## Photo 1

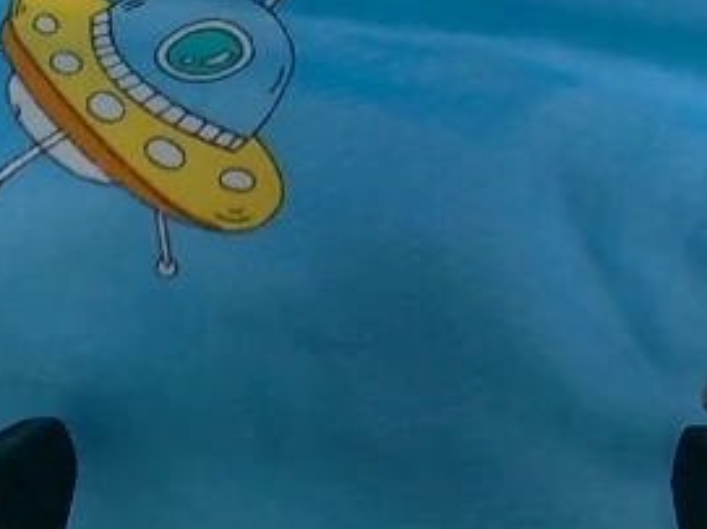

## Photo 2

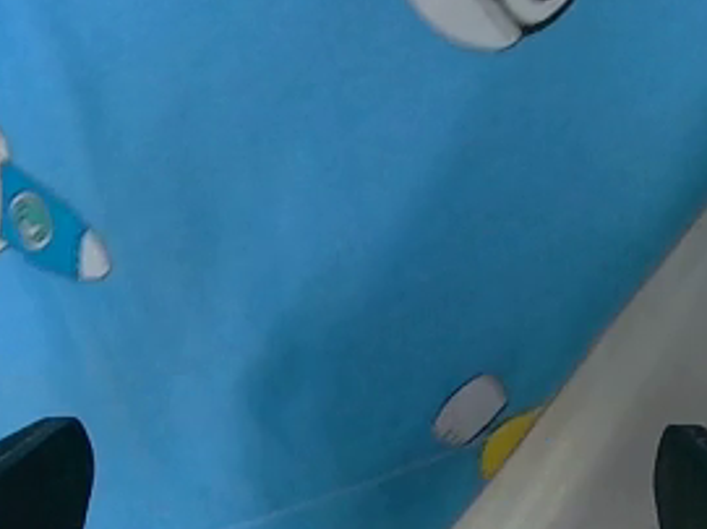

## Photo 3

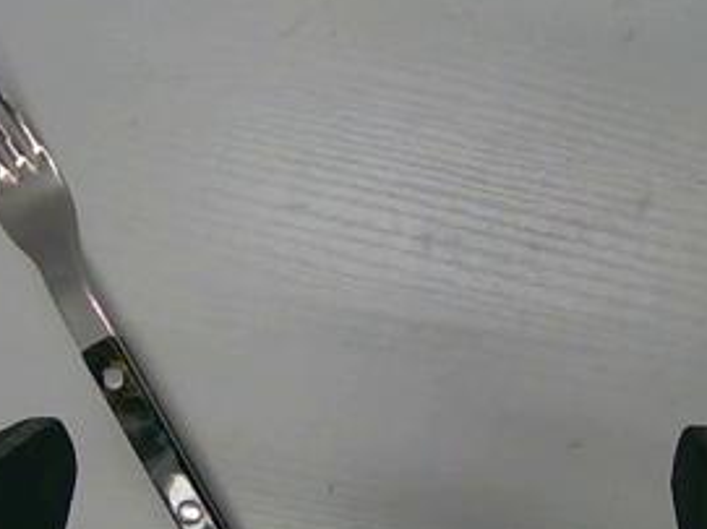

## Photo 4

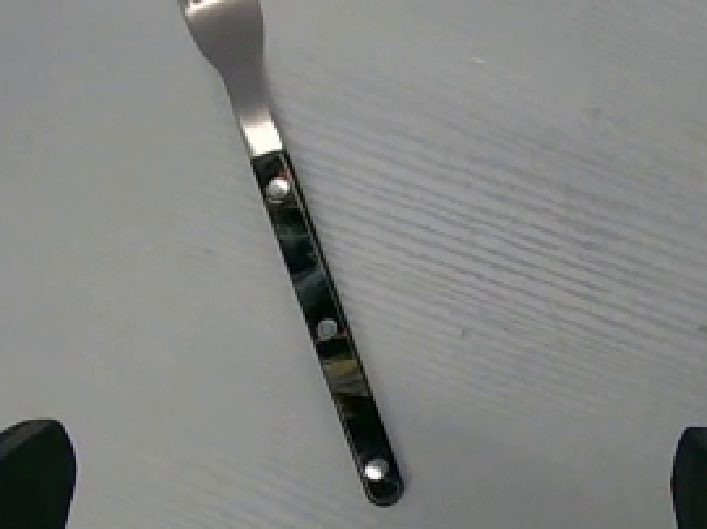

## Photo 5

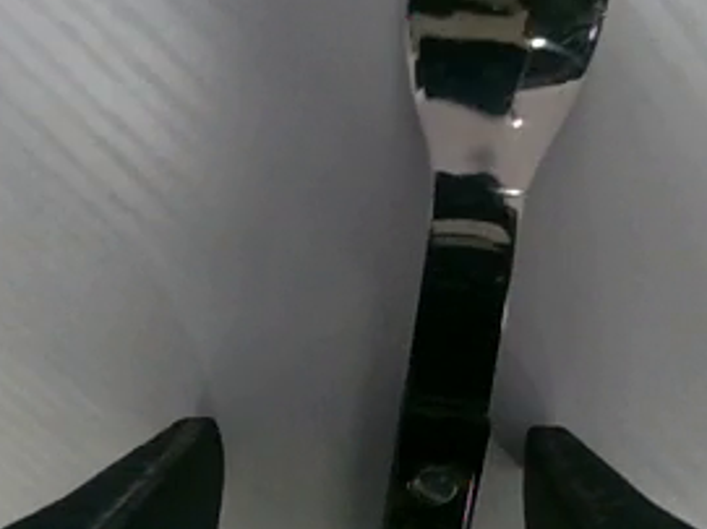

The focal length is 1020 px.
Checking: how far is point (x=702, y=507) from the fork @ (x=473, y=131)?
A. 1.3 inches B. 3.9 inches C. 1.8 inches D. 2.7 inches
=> D
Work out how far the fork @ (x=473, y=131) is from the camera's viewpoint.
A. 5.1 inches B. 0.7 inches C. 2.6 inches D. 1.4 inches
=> A
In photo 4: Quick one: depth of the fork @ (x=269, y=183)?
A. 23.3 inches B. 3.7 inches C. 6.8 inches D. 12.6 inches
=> D
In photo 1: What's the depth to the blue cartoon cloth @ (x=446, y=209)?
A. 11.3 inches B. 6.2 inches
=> B
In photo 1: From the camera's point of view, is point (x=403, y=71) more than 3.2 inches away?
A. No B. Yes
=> B
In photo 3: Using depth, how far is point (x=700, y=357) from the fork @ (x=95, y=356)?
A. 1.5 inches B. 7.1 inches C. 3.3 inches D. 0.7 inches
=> B
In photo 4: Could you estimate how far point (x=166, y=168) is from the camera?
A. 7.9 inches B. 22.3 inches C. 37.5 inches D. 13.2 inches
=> D
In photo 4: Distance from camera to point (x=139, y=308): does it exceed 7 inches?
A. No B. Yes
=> B
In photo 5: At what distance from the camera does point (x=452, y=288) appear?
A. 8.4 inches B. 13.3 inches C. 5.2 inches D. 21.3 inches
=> C
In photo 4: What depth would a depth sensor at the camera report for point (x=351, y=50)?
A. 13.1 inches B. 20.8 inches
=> A
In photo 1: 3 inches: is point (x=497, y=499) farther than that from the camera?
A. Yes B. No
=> A
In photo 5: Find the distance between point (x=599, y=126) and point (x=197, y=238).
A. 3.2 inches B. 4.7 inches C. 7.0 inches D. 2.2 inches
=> D
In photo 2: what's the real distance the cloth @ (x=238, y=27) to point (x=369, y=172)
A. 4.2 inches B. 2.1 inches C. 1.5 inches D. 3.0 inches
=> C
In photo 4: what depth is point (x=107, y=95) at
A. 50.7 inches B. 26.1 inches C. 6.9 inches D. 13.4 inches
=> D
